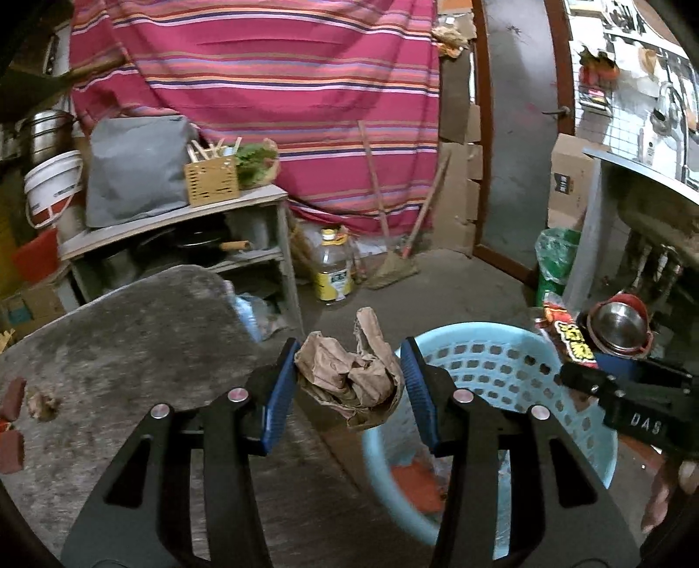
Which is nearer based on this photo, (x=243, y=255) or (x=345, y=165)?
(x=243, y=255)

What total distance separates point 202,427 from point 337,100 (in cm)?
129.1

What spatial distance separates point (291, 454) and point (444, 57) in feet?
6.19

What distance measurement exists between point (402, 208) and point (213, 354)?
4.459ft

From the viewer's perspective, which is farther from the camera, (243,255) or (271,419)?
(243,255)

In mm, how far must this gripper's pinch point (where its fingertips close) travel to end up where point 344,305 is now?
1061

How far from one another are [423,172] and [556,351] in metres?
1.44

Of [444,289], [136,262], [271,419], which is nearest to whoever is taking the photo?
[271,419]

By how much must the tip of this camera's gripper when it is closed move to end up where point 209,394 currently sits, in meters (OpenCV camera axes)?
(-0.126, 0.070, 0.074)

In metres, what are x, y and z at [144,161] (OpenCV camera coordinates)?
(-0.606, -0.348, 0.568)

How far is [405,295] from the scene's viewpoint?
1.25 metres

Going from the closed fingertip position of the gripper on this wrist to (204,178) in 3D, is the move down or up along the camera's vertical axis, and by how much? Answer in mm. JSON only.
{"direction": "up", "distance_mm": 321}

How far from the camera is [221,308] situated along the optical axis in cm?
34.5

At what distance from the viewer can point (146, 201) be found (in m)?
0.63

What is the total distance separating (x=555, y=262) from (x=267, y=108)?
4.052ft

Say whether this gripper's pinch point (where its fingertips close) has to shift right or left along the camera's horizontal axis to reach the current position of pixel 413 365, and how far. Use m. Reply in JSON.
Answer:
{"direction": "right", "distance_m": 0.024}

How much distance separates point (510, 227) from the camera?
1.30 meters

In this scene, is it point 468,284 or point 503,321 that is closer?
point 503,321

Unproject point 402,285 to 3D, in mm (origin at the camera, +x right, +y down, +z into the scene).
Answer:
(262, 32, 1323)

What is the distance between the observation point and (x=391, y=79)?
1.09 m

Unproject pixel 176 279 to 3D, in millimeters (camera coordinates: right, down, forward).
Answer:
(-291, 1, 387)

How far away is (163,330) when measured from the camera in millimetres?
279

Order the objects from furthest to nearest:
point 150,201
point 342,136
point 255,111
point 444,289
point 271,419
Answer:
point 444,289, point 342,136, point 255,111, point 150,201, point 271,419

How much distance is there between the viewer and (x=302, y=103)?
97.3 cm

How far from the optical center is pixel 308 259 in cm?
113.8

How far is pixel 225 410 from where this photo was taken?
66 millimetres

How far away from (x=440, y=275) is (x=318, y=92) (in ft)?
3.60
